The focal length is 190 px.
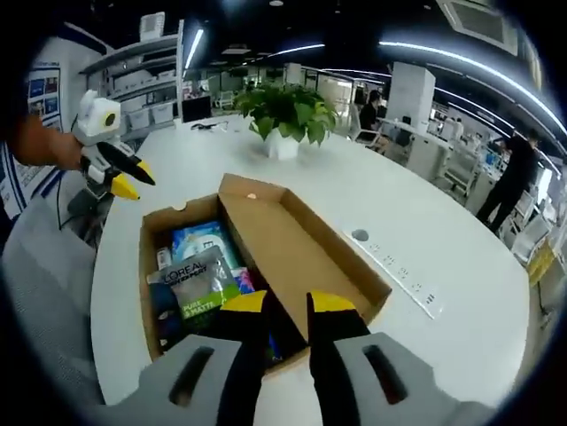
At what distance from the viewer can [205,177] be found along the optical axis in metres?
0.564

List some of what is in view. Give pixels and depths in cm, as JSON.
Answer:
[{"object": "pouch", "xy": [201, 289], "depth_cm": 18.9}, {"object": "blue pack", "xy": [198, 240], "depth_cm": 30.0}, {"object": "potted plant", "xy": [285, 115], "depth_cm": 54.8}, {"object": "open shoe box", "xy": [306, 257], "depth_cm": 28.1}]

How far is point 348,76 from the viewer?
4.872 metres

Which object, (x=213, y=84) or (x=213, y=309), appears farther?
(x=213, y=84)

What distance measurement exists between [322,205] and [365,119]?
2.701 metres

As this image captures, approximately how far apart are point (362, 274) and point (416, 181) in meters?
0.642

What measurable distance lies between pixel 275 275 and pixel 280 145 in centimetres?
54.7

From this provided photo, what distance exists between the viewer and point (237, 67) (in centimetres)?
524.3

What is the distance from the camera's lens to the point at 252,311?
0.083 m

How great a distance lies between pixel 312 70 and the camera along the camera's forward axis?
17.058 ft

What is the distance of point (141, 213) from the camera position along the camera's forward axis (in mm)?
401

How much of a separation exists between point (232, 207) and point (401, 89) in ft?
18.755

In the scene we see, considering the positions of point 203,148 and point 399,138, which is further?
point 399,138

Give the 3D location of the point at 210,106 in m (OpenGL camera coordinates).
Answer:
(-1.144, 1.607, -2.408)

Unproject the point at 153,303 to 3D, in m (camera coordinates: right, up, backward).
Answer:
(-0.164, -0.117, -0.170)

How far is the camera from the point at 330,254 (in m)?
0.315

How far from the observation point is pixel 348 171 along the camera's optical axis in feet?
2.127

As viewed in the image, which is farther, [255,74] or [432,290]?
[255,74]
